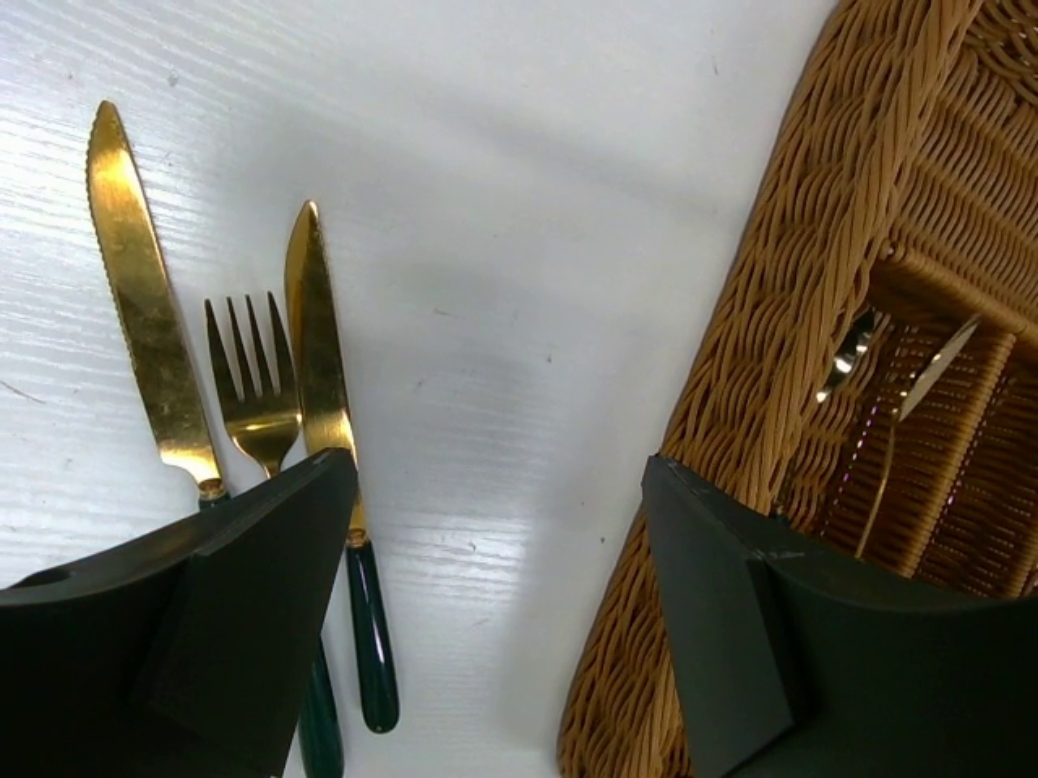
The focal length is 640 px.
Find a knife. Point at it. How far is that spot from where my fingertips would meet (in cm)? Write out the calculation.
Where the fingertips would meet: at (493, 466), depth ~ 14.9 cm
Knife: at (127, 242), depth ~ 17.9 cm
Ahead = object depth - fingertip depth = 17.9 - 14.9 = 3.0 cm
Right of the fingertips ~ -10.5 cm
Down from the fingertips ~ -6.0 cm
Straight-line distance = sqrt(ahead**2 + right**2 + down**2) = sqrt(3.0**2 + (-10.5)**2 + (-6.0)**2) = 12.5 cm
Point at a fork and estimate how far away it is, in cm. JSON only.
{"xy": [261, 414], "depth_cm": 20.4}
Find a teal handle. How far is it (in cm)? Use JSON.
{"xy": [377, 671], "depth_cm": 23.7}
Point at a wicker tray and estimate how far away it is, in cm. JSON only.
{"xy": [866, 145], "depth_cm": 21.1}
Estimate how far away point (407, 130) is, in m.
0.201
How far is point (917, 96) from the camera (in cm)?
19.9
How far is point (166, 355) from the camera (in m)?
0.190
